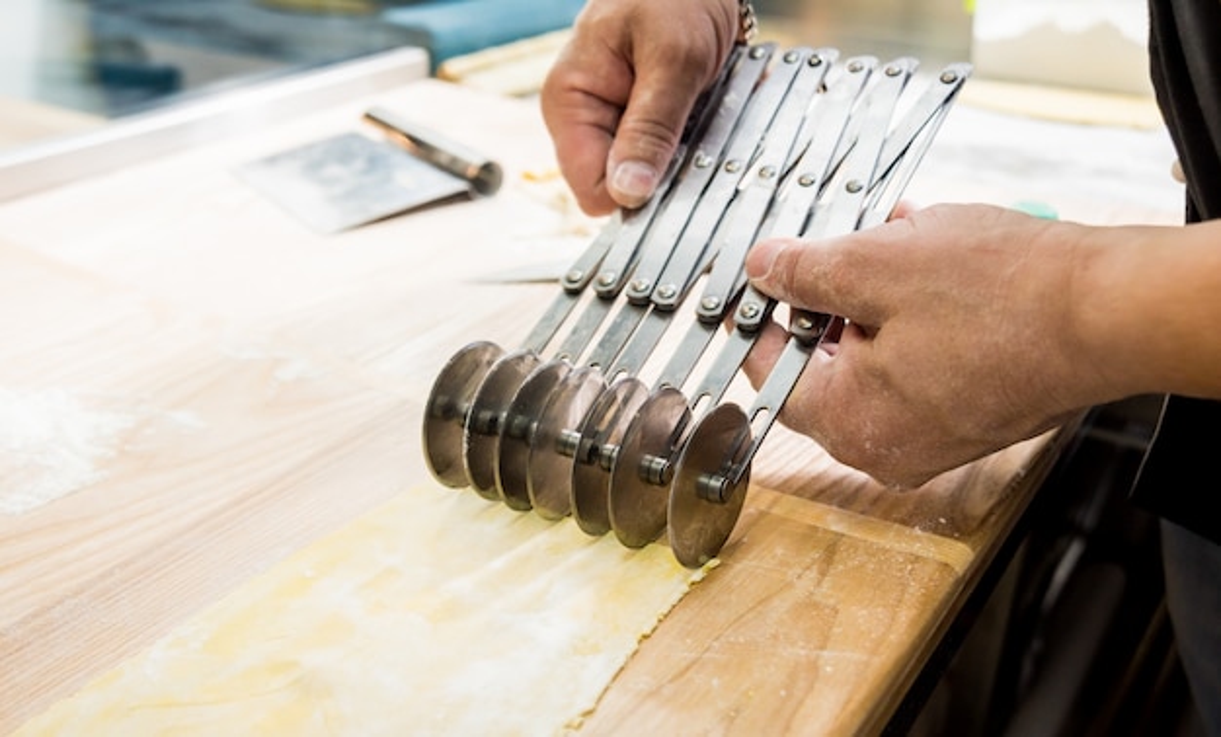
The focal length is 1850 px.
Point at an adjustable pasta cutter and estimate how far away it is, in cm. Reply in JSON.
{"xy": [642, 289], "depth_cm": 64.9}
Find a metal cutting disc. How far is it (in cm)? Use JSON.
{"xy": [699, 482], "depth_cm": 57.1}
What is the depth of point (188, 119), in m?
0.958
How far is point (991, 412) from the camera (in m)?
0.568
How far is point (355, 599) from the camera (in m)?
0.577
